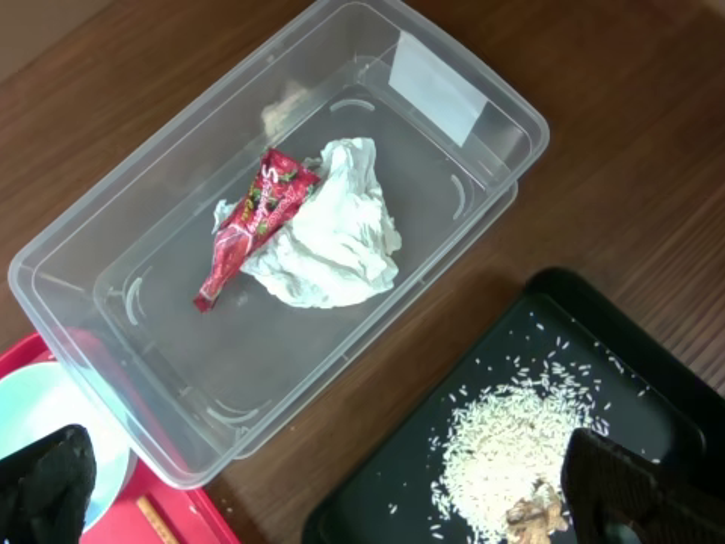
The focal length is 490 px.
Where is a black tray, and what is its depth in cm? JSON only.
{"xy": [675, 423], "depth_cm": 36.1}
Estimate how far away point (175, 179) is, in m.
0.370
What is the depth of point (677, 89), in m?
0.433
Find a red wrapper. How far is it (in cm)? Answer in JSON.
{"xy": [283, 182], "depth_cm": 38.0}
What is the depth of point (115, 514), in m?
0.360
